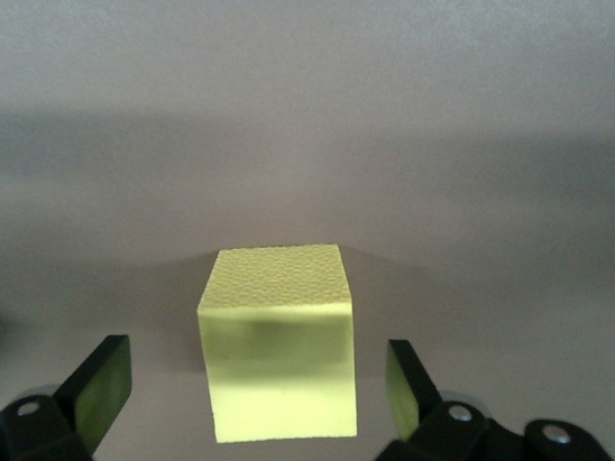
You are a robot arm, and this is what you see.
1. Would the yellow-green block make it through a 1 inch-wide passage?
No
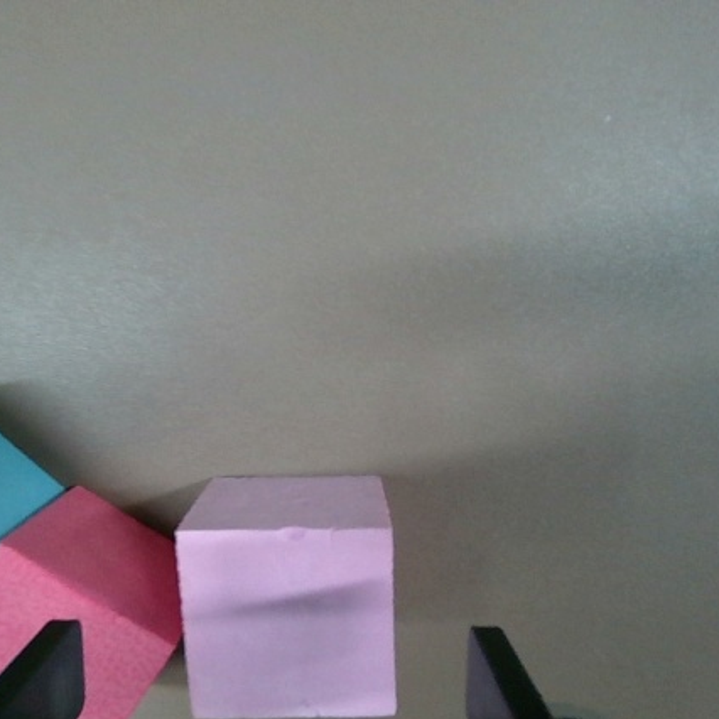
2. Would the pale pink cube located at (286, 596) make it through a 1.3 inches-wide passage?
No
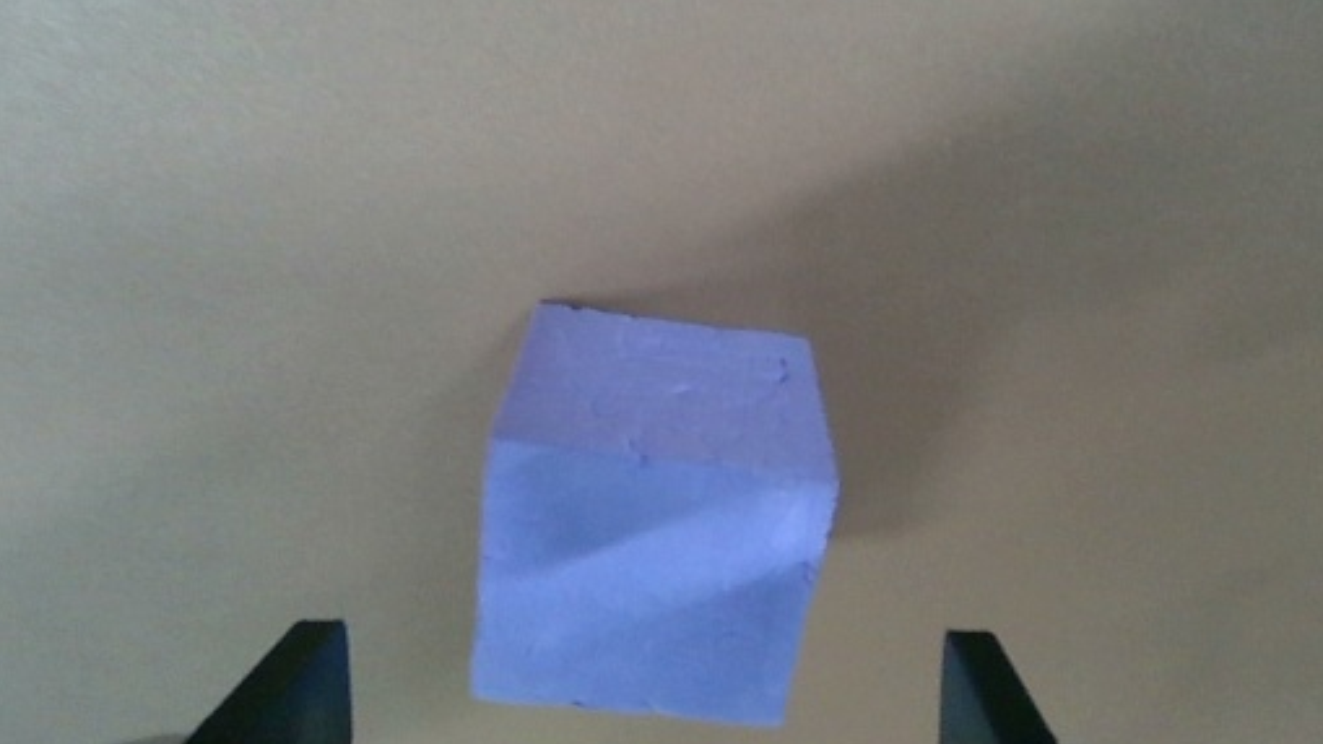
3. Would the soft-edged purple foam cube make it through a 2 inches-wide passage?
No
